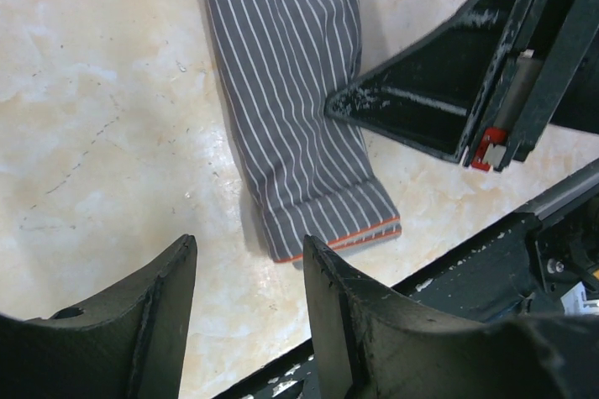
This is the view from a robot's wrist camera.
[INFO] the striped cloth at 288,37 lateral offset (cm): 2 to the right
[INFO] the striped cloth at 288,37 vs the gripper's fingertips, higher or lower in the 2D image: higher
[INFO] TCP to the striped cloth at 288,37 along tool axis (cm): 11
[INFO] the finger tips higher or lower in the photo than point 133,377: higher
